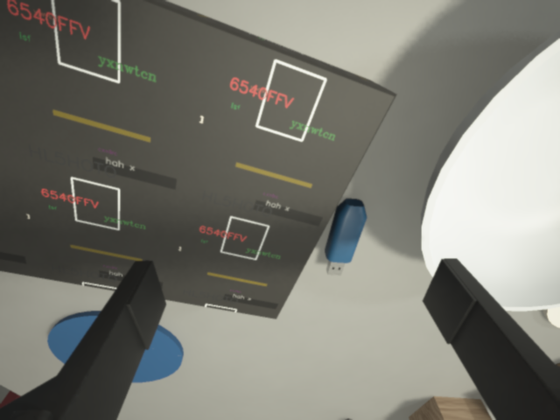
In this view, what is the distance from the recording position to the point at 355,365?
233 millimetres

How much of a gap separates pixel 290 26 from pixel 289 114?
1.44 inches

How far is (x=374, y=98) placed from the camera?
8.2 cm

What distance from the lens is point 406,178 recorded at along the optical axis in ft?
0.430

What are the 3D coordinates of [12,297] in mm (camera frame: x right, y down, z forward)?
(-170, 55, 171)

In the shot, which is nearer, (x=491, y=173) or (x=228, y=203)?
(x=228, y=203)

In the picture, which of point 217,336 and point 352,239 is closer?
point 352,239

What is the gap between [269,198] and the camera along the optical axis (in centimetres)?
10.1

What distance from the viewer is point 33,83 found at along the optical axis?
0.077 m

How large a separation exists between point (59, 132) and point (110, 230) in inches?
1.57

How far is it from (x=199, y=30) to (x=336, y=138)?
0.050 metres

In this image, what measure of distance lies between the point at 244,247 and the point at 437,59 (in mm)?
105

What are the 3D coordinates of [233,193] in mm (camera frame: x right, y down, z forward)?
(-17, -6, 100)

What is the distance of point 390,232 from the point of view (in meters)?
0.150

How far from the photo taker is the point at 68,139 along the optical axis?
0.284 ft

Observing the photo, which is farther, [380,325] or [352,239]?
[380,325]

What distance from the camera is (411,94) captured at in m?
0.109
